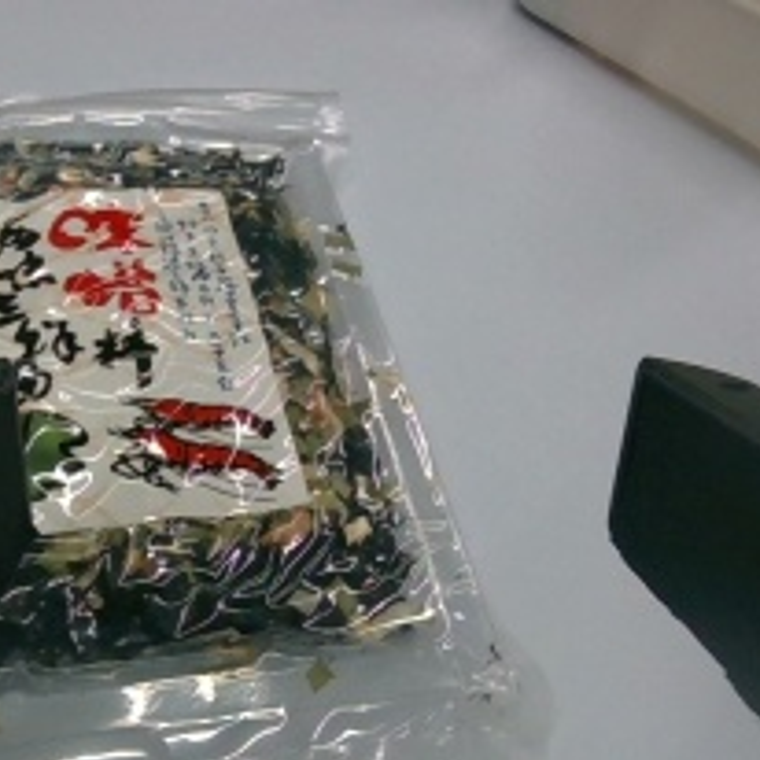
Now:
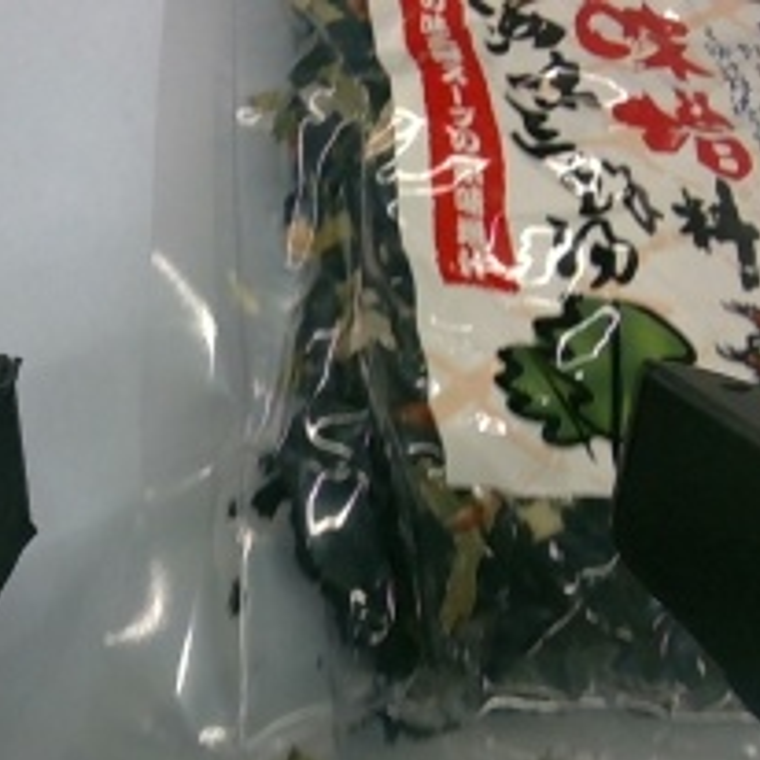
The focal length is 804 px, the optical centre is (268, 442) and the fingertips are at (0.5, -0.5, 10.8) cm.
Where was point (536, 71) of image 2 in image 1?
[14, 267]
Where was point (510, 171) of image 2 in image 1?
out of view
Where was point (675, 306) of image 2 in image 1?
[77, 407]
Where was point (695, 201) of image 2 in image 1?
[113, 334]
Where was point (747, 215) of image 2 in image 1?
[150, 338]
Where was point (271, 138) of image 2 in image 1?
out of view
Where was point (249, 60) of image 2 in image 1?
out of view
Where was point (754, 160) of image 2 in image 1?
[164, 300]
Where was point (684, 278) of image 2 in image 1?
[90, 388]
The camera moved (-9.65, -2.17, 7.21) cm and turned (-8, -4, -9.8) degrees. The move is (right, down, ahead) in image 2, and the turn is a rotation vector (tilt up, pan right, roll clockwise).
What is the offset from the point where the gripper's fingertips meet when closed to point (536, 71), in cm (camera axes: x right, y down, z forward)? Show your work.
Match in image 1: (14, 267)
Lens distortion: small
With the camera's turn undone = (14, 267) rotated by (8, 4, 9.8) degrees = (108, 112)
Disparity in x = 108 - 536 = -428 px
Pixels from centre = 108 - 268 = -160 px
Depth = (focal length * move right - pixels from centre * move ahead) / disparity = (804 * (-9.65) - (-160) * 7.21) / (-428) = (-7758.6 - (-1153.6)) / (-428) = -6605 / (-428) = 15.4 cm
Right of the camera = (x - centre x) * depth / focal length = (536 - 268) * 15.4 / 804 = 5.1 cm
Down from the camera = (y - centre y) * depth / focal length = (71 - 442) * 15.4 / 804 = -7.1 cm
Offset = (right, down, depth) - fingertips = (5.1, -7.1, 15.4) - (0.5, -0.5, 10.8) = (4.6, -6.6, 4.6) cm
If I closed now, would that point be between the fingertips? no
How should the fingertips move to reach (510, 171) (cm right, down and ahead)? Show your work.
Match in image 1: out of view, so can't triangulate
Depth ~ 13.7 cm
Right of the camera = (x - centre x) * depth / focal length = (510 - 268) * 13.7 / 804 = 4.1 cm
Down from the camera = (y - centre y) * depth / focal length = (171 - 442) * 13.7 / 804 = -4.6 cm
Offset = (right, down, depth) - fingertips = (4.1, -4.6, 13.7) - (0.5, -0.5, 10.8) = (3.6, -4.1, 2.9) cm
If I closed now, would that point be between the fingertips? no
